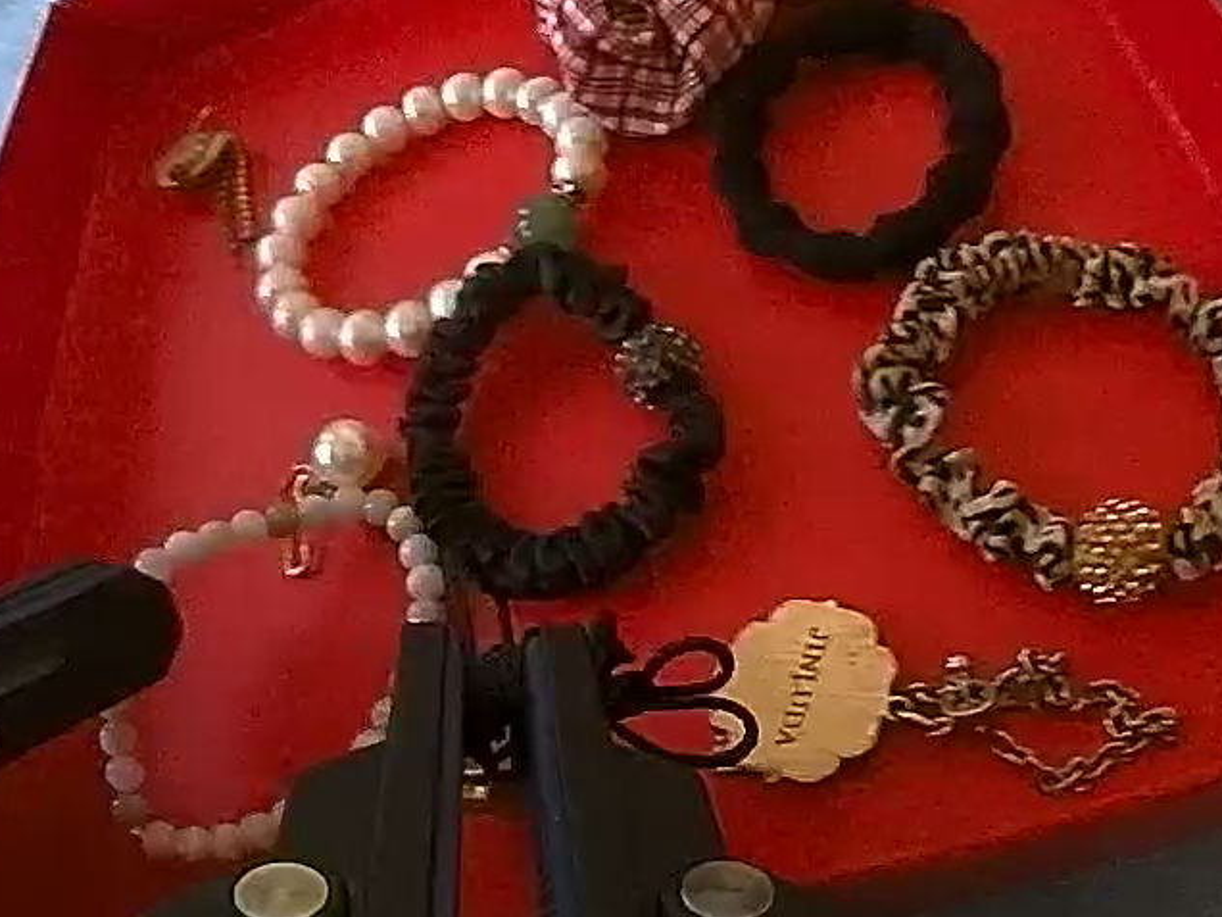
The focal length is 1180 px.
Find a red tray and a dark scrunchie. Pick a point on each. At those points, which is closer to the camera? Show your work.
Red tray: pixel (114, 391), depth ≈ 24.1 cm
Dark scrunchie: pixel (594, 548), depth ≈ 16.5 cm
Compare the depths: 16.5 < 24.1
Closer: dark scrunchie
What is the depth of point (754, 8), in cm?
20.2
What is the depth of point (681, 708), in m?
0.141
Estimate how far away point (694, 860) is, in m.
0.084
